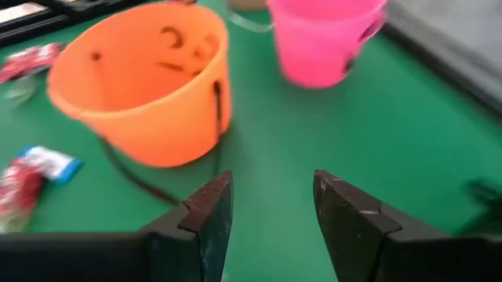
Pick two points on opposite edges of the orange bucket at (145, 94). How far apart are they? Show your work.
Actual size ≈ 16.7 cm
Edge pixels: (48, 88), (228, 82)
Size in the image = √((228 − 48)² + (88 − 82)²) = 180 px
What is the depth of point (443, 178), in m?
0.29
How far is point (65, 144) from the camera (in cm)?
37.5
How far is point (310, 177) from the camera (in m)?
0.31
